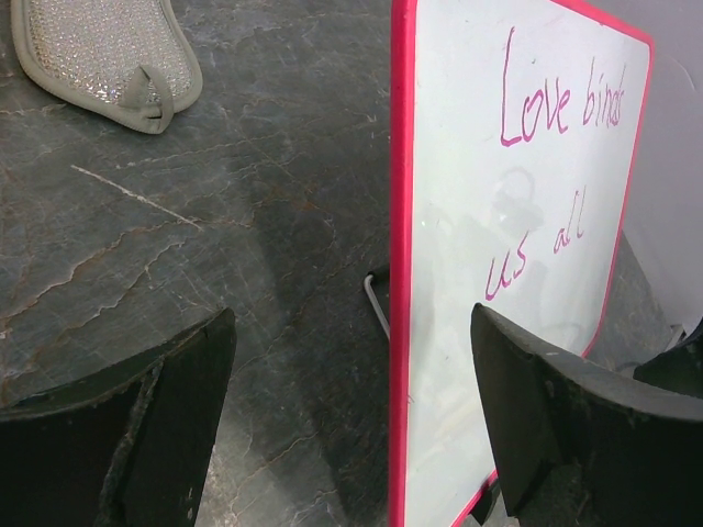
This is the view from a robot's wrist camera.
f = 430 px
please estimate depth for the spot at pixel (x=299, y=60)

The spot at pixel (x=299, y=60) has a depth from the camera of 0.347 metres.

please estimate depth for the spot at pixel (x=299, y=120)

The spot at pixel (x=299, y=120) has a depth from the camera of 0.322 metres.

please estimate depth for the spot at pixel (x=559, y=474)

The spot at pixel (x=559, y=474) has a depth from the camera of 0.085 metres.

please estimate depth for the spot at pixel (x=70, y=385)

The spot at pixel (x=70, y=385) has a depth from the camera of 0.082 metres.

